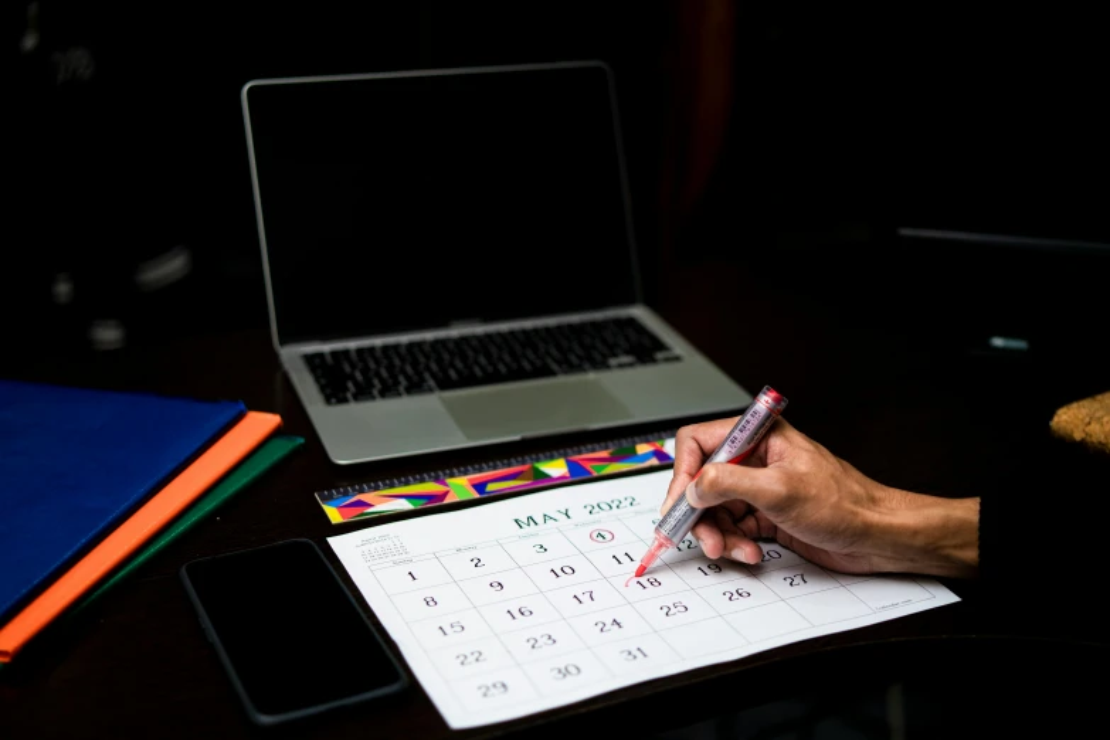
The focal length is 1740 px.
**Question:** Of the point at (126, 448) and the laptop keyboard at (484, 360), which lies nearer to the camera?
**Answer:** Going with the point at (126, 448).

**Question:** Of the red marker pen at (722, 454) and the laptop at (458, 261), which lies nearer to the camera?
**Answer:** Going with the red marker pen.

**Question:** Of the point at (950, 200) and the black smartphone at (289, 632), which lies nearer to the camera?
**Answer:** Going with the black smartphone at (289, 632).

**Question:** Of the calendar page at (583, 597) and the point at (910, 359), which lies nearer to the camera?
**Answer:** Going with the calendar page at (583, 597).

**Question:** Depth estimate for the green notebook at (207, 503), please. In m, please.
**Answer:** 0.984 m from the camera.

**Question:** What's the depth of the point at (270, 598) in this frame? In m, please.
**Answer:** 0.893 m or so.

